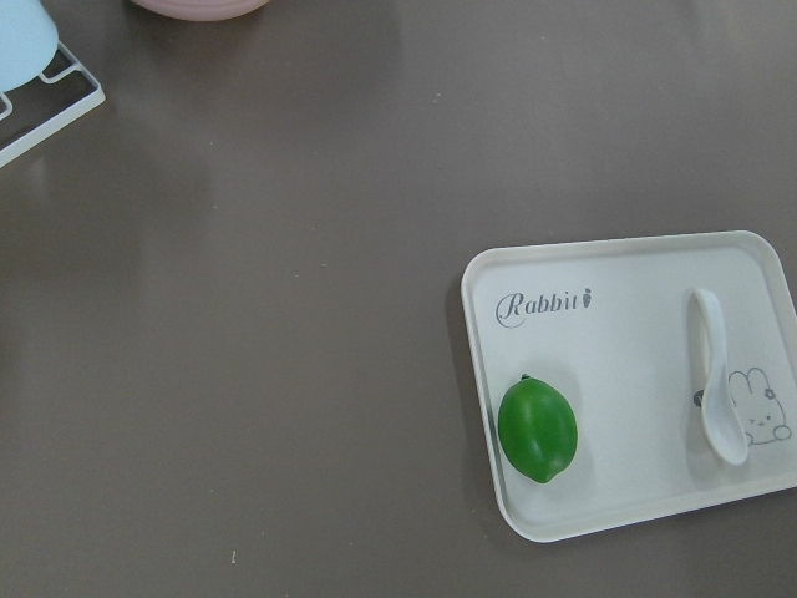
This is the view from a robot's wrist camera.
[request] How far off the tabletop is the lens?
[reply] Around 16.4 in.
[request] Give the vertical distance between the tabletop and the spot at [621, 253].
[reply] Around 0.0 in.
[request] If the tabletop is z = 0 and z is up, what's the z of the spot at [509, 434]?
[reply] Around 1.0 in.
